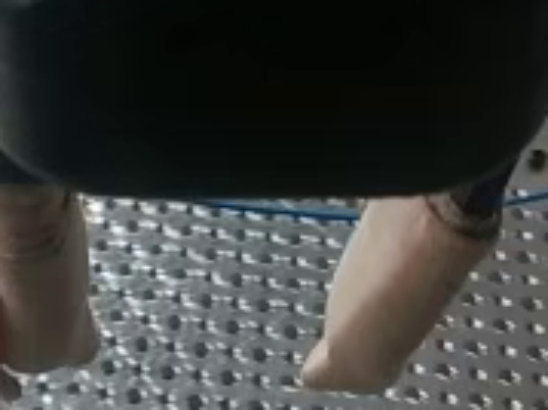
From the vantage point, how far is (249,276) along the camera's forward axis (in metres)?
0.464

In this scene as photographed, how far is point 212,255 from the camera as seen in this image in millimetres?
471

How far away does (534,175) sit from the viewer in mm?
520

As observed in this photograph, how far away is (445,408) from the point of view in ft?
1.398

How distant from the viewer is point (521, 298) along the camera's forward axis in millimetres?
468

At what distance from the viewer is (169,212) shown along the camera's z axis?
0.487 m

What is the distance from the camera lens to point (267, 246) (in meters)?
0.477

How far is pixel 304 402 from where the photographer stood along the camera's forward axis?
0.423 metres

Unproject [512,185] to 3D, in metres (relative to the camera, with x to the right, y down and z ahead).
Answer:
(0.125, -0.010, 0.515)

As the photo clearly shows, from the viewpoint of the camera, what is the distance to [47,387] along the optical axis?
1.371 ft
